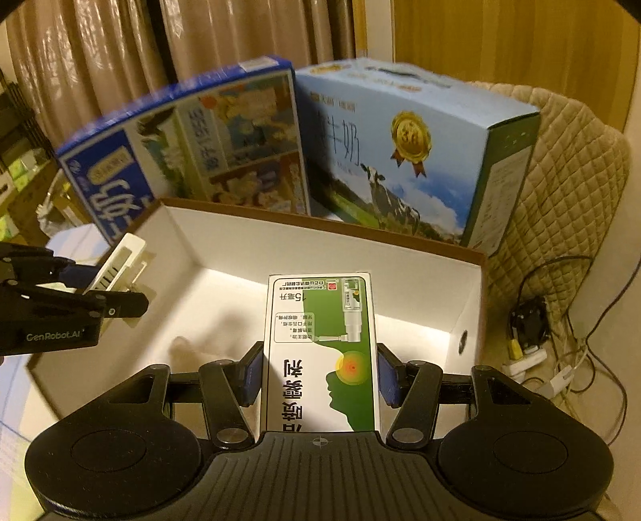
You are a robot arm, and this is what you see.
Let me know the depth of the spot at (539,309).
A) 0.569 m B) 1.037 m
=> A) 0.569 m
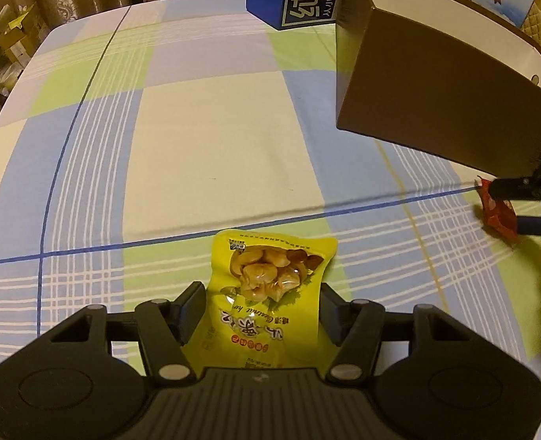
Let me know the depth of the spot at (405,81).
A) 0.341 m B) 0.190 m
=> B) 0.190 m
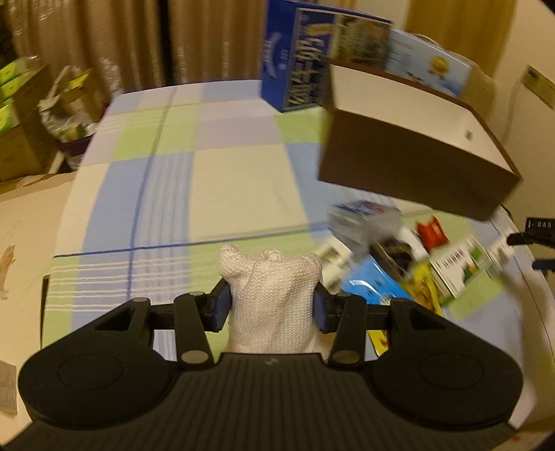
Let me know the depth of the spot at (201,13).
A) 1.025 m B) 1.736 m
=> A) 1.025 m
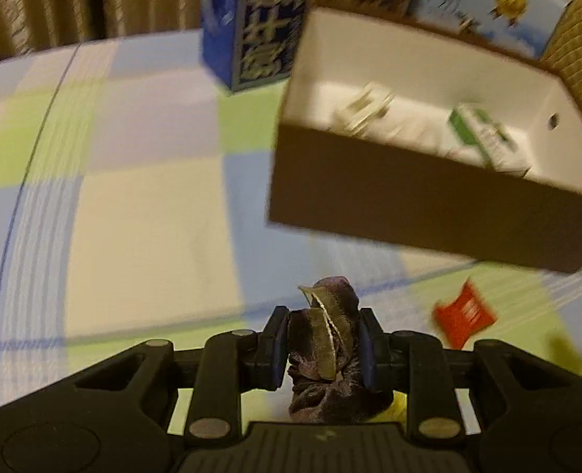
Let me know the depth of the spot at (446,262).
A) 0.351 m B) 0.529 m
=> A) 0.351 m
